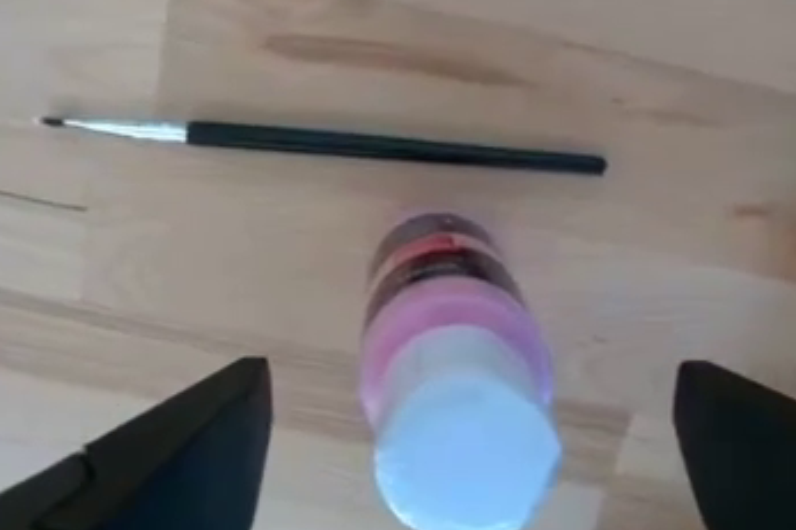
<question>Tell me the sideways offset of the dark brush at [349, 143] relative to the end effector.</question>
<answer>left 0.026 metres</answer>
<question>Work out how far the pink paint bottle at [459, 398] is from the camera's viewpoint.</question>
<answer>0.102 metres</answer>
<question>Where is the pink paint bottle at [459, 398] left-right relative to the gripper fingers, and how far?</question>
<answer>left 0.004 metres</answer>
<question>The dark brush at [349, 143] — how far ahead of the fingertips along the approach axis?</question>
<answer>0.090 metres</answer>
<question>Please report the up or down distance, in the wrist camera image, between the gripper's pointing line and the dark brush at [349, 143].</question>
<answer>up 0.018 metres</answer>
